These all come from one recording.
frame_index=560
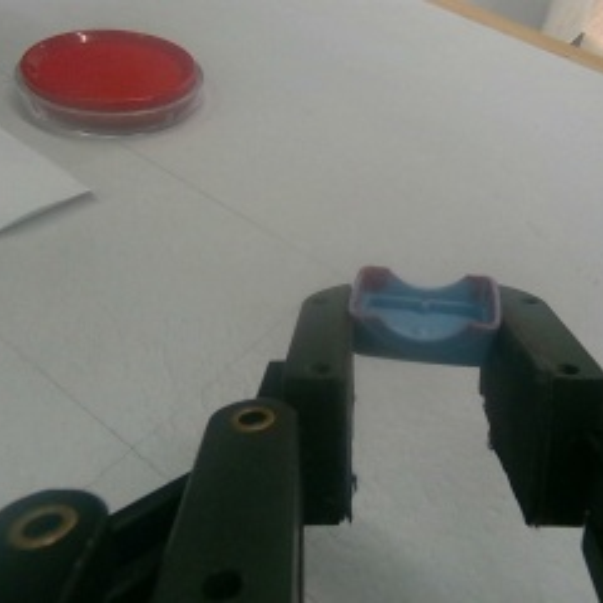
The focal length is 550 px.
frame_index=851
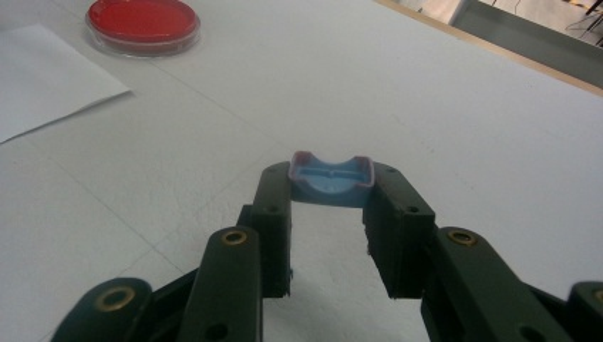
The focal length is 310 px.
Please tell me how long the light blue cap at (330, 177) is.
22 mm
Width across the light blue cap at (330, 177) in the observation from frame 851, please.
11 mm
